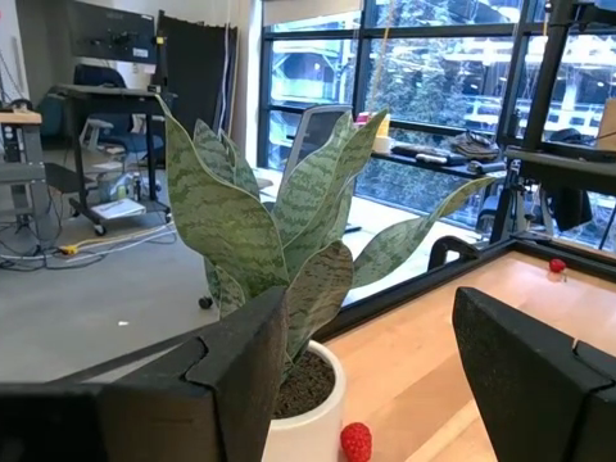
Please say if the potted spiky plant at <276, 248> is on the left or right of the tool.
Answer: left
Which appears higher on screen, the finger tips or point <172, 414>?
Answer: the finger tips
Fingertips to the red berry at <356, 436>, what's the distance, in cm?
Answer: approx. 23.8 centimeters
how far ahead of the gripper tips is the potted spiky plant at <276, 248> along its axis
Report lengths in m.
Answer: approx. 0.089 meters
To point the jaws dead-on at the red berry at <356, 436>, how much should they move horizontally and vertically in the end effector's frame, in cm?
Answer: 0.4 centimeters right, 19.1 centimeters down
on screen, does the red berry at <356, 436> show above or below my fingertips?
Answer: below
